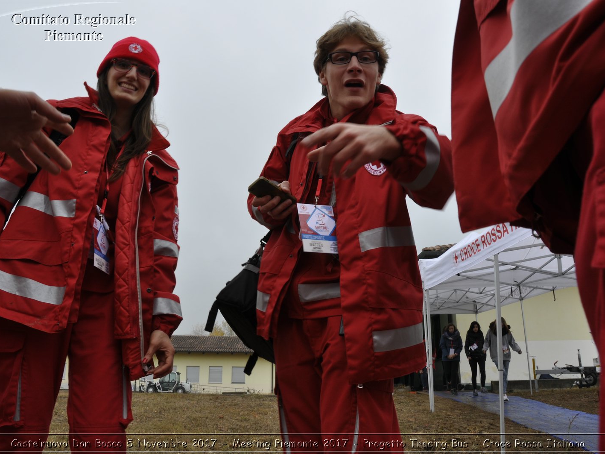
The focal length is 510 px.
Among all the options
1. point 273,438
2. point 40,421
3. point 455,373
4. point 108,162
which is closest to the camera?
point 40,421

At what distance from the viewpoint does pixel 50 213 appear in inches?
85.3

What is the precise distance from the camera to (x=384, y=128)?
1552 mm

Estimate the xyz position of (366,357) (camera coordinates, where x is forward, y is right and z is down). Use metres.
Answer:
(1.81, 0.23, 0.46)

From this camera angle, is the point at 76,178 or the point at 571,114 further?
the point at 76,178

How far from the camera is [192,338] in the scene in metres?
44.2

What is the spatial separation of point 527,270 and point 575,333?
43.8 feet

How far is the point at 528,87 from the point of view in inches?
37.2

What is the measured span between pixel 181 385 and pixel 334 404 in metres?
28.2

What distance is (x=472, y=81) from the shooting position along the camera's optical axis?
1.29 meters

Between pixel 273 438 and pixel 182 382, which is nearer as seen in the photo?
pixel 273 438

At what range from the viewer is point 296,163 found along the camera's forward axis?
2.40 meters

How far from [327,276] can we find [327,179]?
45 centimetres

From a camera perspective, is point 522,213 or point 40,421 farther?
point 40,421

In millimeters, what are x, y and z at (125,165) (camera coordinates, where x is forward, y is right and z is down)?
(2462, -860, -296)

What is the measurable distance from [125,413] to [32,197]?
3.30 feet

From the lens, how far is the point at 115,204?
242cm

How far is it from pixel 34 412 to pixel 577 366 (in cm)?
2009

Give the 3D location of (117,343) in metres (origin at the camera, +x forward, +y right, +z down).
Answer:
(2.23, -0.81, 0.51)

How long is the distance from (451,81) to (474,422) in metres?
8.51

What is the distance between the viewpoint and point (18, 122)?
4.73 feet

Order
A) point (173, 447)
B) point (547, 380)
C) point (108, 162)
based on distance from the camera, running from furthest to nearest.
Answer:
point (547, 380)
point (173, 447)
point (108, 162)

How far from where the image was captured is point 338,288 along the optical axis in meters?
2.03
